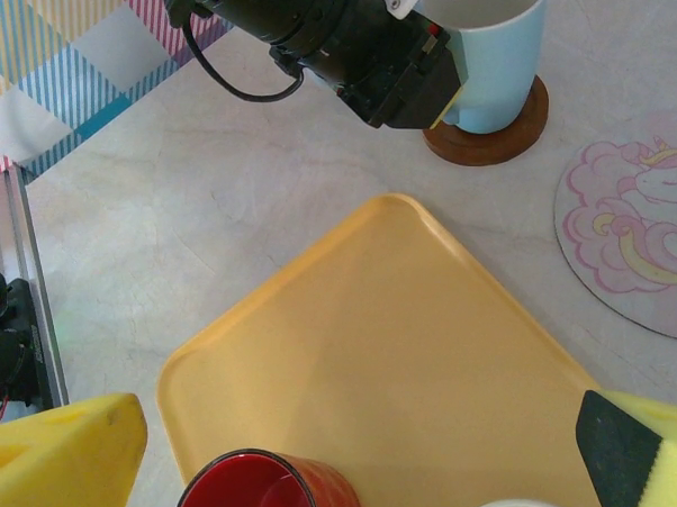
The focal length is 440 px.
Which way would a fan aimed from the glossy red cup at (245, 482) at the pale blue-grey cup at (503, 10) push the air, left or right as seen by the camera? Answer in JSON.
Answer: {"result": "right"}
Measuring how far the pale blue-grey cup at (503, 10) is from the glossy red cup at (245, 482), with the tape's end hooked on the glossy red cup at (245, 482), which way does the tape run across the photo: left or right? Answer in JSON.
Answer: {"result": "right"}
